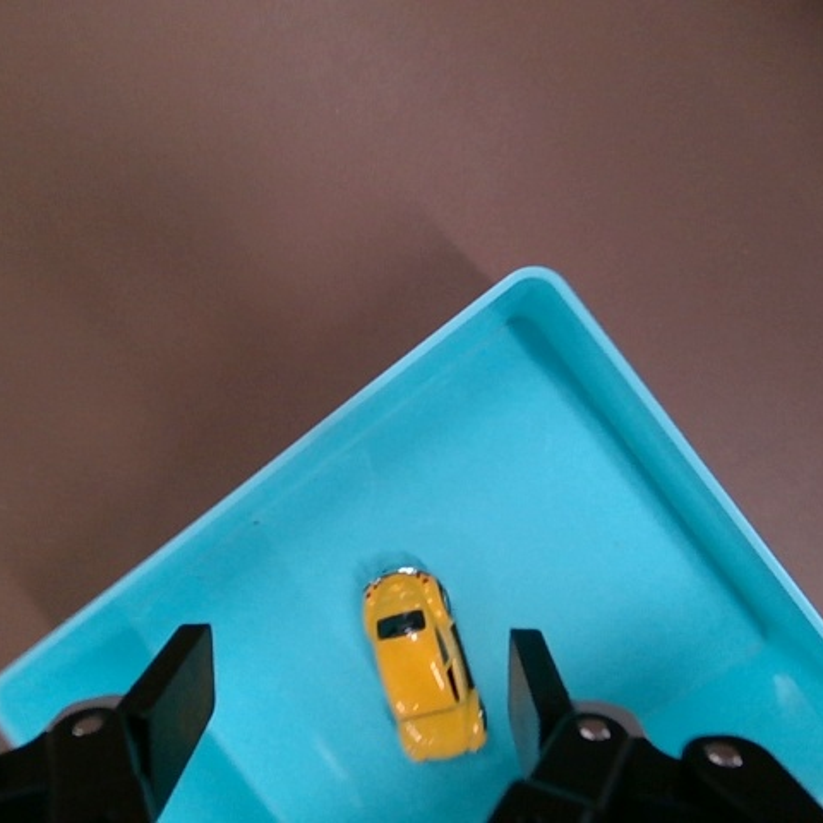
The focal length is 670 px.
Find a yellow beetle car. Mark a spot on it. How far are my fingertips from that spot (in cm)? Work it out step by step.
Where the fingertips would meet: pixel (365, 655), depth ~ 16.4 cm
Yellow beetle car: pixel (436, 707), depth ~ 33.6 cm
Forward = object depth - fingertip depth = 33.6 - 16.4 = 17.2 cm
Right of the fingertips ~ 2.5 cm
Down from the fingertips ~ 8.9 cm
Distance = sqrt(forward**2 + right**2 + down**2) = sqrt(17.2**2 + 2.5**2 + 8.9**2) = 19.5 cm
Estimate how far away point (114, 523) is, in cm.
38.8
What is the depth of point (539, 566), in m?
0.360
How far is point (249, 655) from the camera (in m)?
0.384
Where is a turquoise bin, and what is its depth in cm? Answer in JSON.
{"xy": [510, 462], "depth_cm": 35.7}
